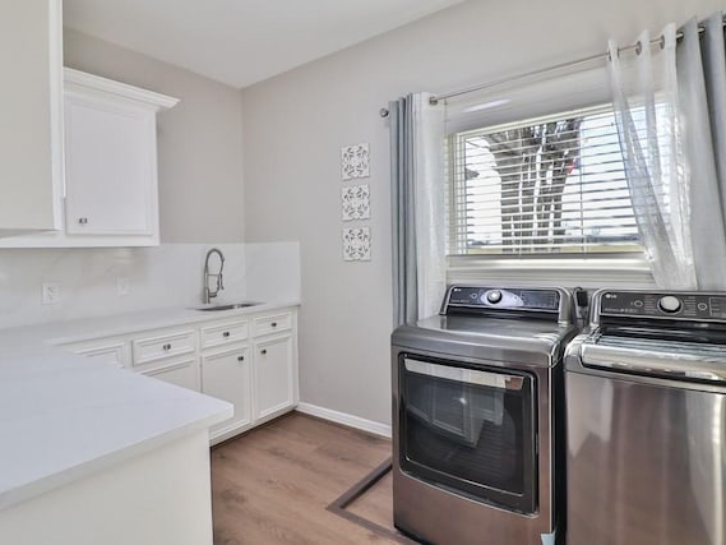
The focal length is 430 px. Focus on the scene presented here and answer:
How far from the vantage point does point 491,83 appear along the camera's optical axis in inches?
91.3

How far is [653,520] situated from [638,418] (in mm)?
316

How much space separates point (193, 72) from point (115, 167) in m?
1.21

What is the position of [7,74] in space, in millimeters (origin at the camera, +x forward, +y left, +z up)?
(687, 582, 323)

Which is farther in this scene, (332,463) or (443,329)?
(332,463)

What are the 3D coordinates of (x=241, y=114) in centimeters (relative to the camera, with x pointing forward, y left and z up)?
(363, 103, 134)

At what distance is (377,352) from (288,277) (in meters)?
0.95

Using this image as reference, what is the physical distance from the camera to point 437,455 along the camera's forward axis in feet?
5.98

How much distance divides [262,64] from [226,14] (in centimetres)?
66

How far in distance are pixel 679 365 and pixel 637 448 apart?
0.30 meters

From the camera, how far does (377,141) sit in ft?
9.37

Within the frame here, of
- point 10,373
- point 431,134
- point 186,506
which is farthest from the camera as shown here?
point 431,134

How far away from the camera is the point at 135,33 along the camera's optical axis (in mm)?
2676

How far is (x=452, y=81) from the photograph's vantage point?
2553mm

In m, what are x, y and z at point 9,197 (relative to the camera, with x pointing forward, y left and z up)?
(0.68, 0.57, 0.12)

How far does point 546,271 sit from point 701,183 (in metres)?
0.73

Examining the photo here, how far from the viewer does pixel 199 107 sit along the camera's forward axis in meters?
3.30

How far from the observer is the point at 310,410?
3.30 metres

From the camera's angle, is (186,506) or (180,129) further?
(180,129)

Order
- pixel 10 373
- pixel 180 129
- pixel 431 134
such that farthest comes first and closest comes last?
pixel 180 129, pixel 431 134, pixel 10 373

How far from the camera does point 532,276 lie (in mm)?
2318

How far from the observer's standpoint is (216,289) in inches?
133
